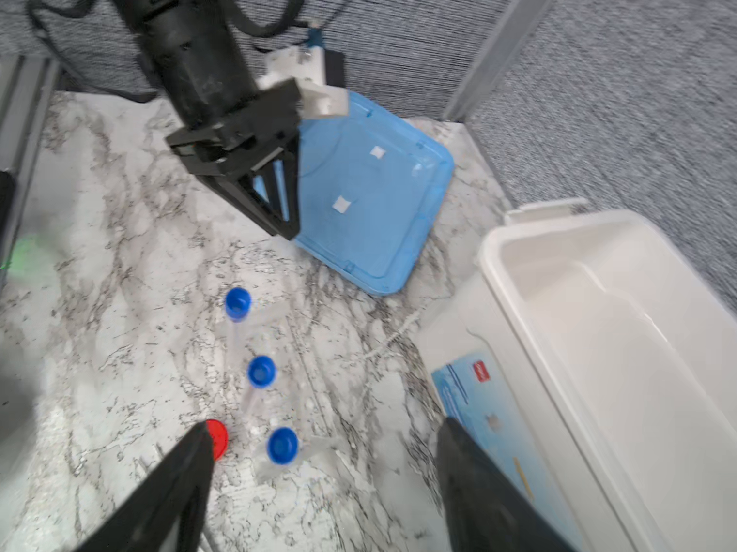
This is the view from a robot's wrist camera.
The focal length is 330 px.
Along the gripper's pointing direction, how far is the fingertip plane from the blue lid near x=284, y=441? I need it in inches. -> 1.8
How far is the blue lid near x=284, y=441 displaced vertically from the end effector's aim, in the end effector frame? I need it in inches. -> 2.5 down
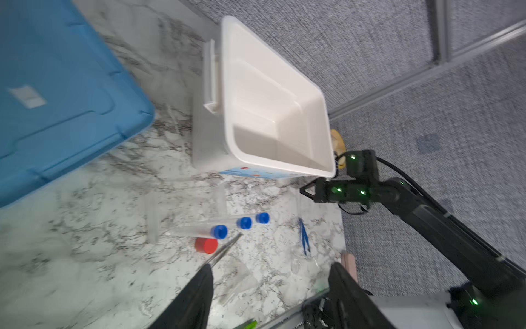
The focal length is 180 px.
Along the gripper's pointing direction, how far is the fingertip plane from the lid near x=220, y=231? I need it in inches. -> 4.2
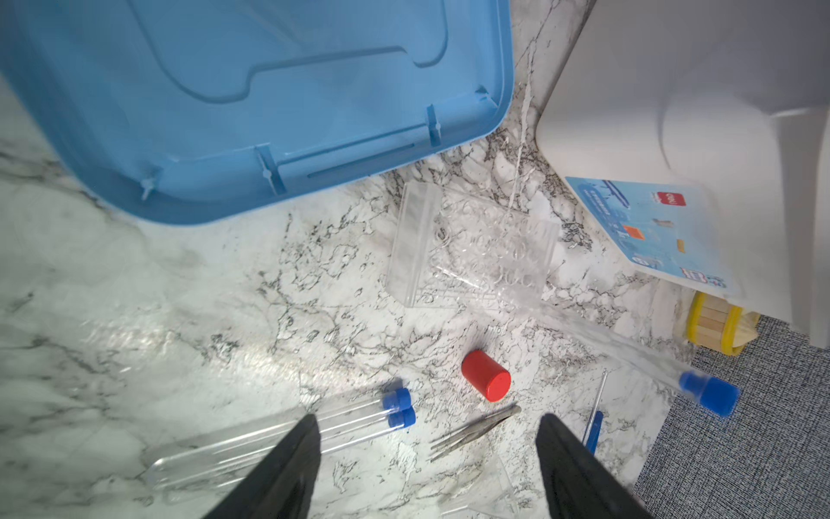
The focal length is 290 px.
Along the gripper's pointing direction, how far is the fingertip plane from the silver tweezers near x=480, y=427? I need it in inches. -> 5.5
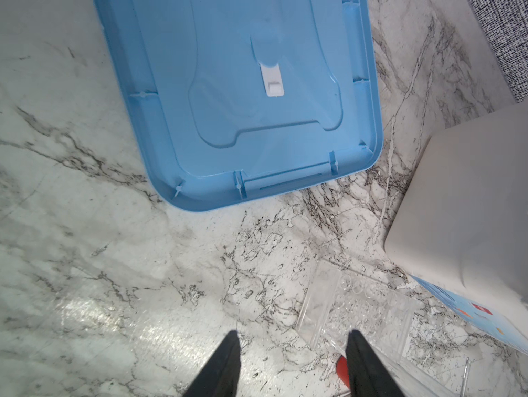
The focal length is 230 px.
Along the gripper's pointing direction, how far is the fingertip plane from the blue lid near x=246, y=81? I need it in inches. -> 6.9
